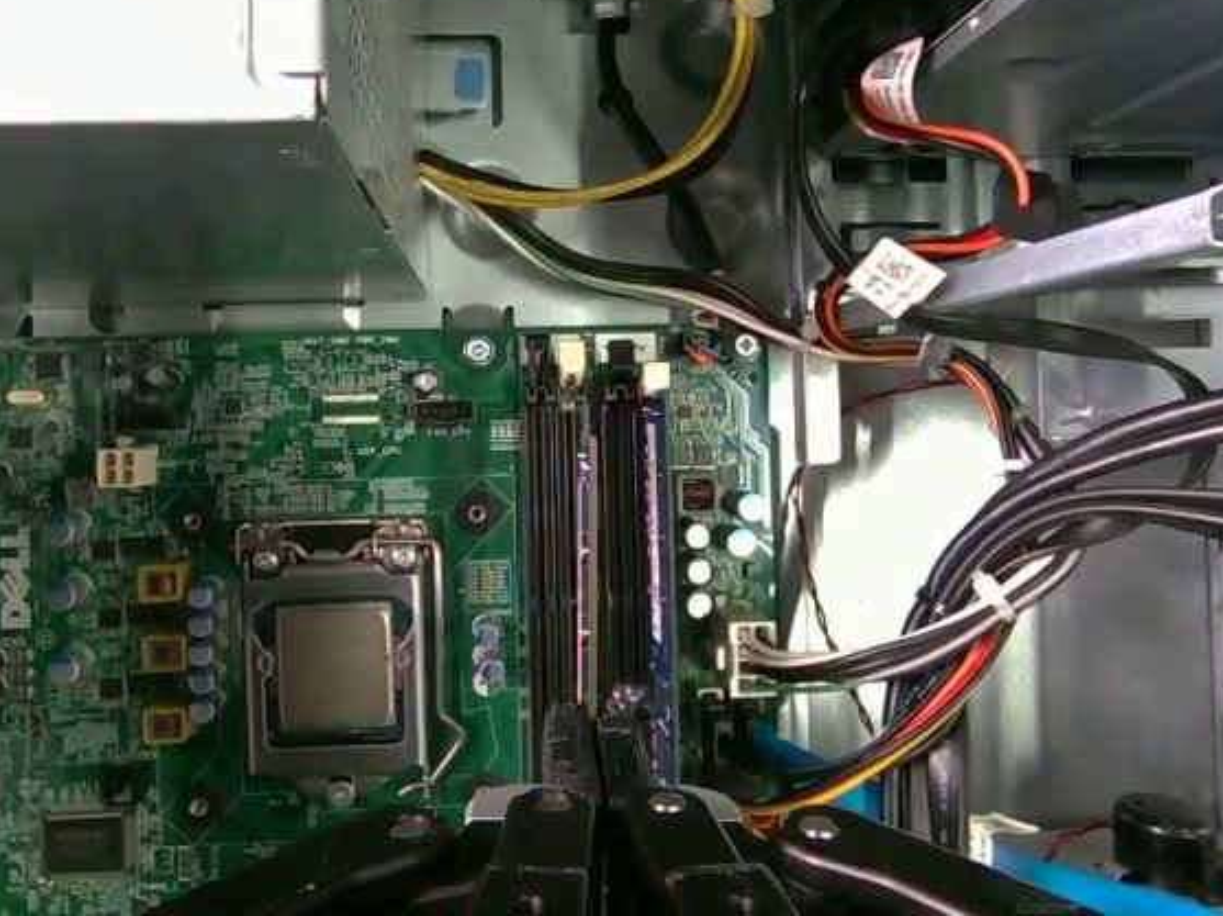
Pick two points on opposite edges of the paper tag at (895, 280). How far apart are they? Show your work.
True span ≈ 1.3 cm
Endpoints: (864, 262), (922, 297)
Apparent span = √((922 - 864)² + (297 - 262)²) = 68 px
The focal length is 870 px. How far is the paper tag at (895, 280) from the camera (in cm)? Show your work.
Distance from the camera = focal length × true span / apparent span = 870 × 1.3 / 68 = 16.6 cm
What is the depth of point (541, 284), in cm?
24.5
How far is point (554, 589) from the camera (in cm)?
22.9
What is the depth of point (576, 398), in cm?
22.9
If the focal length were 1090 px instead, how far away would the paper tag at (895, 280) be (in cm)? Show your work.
Distance from the camera = focal length × true span / apparent span = 1090 × 1.3 / 68 = 20.8 cm
